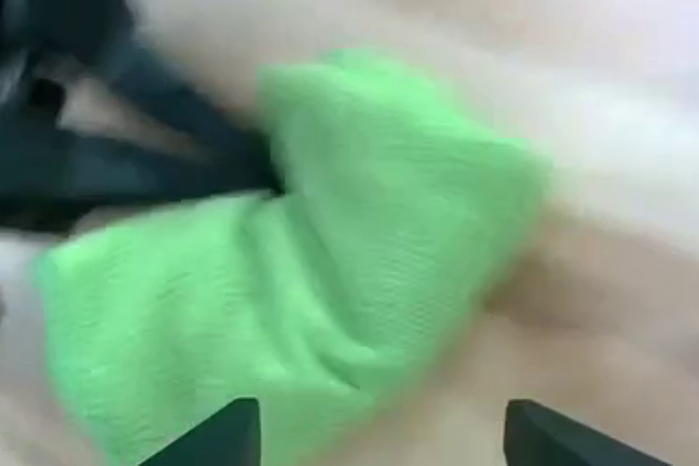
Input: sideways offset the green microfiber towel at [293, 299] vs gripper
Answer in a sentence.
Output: The lateral move that lines the hand up with the green microfiber towel is 21 millimeters left.
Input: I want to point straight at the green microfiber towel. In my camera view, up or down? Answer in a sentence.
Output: To point right at the green microfiber towel, the image-frame shift for the gripper is up.
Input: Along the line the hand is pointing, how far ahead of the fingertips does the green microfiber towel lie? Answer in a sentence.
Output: In the pointing direction, the distance still to close between the jaws and the green microfiber towel is 33 millimeters.
